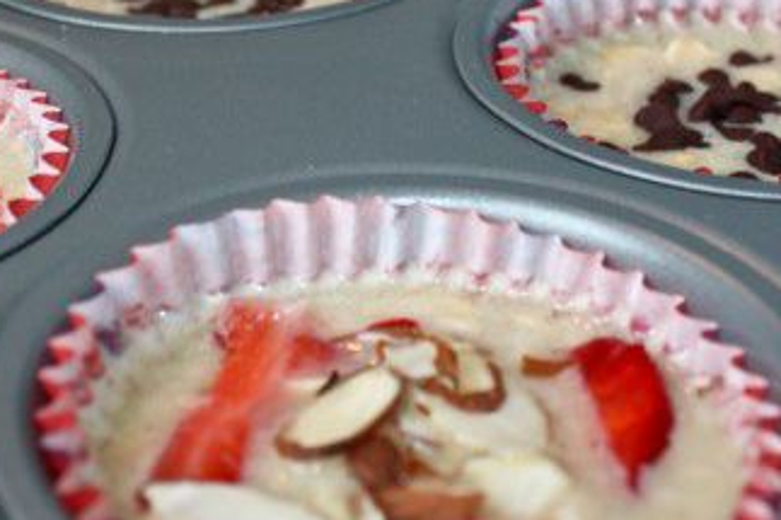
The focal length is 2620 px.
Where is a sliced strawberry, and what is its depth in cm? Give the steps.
Position in the image: (238, 393)
Endpoints: (180, 480), (288, 313)
Span in pixels = √((288 − 180)² + (480 − 313)²) = 199 px
Real span ≈ 2.0 cm
Depth = focal length × real span / span in pixels = 2620 × 2.0 / 199 = 26.3 cm
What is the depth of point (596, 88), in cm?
33.5
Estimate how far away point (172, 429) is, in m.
0.263
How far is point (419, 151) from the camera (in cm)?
29.6
